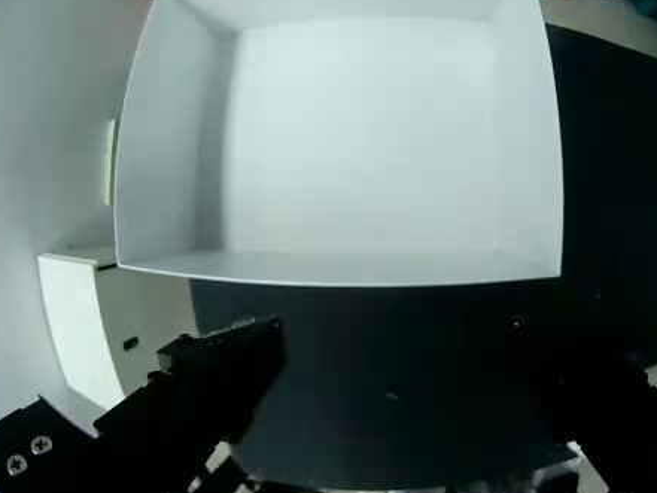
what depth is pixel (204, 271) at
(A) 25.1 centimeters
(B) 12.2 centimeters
A
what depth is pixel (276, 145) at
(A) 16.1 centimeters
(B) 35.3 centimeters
B
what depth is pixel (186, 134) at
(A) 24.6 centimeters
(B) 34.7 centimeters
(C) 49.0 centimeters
B
